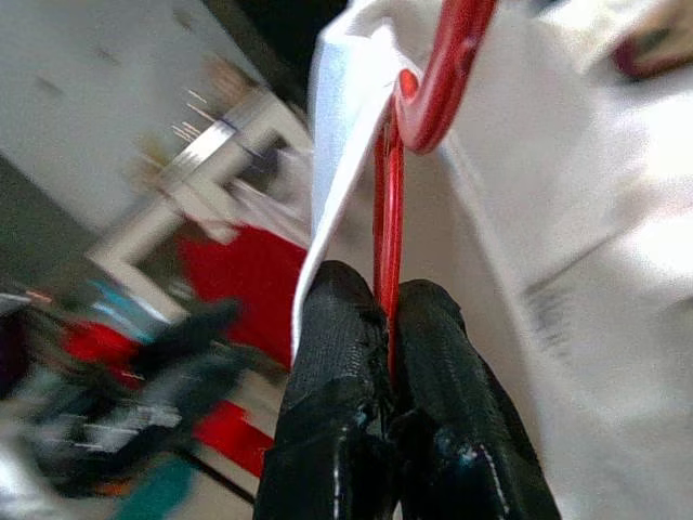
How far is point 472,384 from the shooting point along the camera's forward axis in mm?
62

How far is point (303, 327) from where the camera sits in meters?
0.073

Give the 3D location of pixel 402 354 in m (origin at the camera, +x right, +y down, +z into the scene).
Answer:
(0.009, 0.015, 0.068)

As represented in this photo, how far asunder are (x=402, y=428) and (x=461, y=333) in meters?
0.021

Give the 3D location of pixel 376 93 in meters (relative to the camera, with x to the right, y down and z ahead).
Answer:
(0.006, -0.034, 0.092)

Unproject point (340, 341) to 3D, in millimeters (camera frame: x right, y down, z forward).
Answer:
(-1, 13, 65)

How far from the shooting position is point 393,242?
0.086m

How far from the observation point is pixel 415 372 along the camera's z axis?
0.064 m

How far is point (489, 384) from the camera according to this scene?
6.4cm

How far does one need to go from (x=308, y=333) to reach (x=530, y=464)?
0.120 feet

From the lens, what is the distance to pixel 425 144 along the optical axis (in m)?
0.069

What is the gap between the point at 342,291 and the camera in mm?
77

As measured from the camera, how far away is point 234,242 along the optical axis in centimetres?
87.1

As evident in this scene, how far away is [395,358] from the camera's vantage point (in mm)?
70

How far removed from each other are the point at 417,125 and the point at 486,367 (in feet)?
0.129
